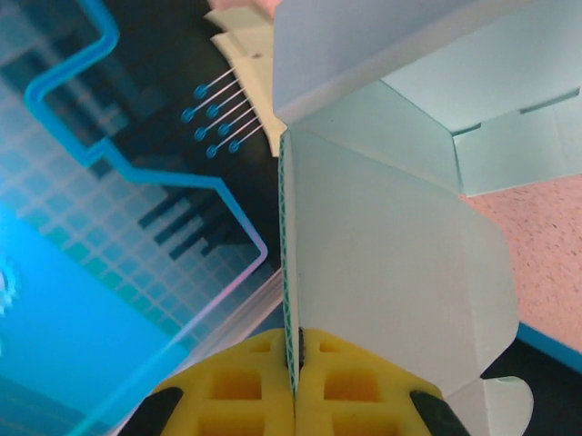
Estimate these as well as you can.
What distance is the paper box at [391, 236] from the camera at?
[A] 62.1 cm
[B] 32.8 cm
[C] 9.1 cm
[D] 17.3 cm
D
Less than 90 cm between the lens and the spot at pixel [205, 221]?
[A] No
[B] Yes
B
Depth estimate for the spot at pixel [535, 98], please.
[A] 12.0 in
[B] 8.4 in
B
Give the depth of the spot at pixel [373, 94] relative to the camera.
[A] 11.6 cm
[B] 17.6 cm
B
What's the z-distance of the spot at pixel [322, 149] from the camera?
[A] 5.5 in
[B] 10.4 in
A
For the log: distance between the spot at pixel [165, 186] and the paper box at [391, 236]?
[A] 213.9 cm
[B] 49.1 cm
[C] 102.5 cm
B
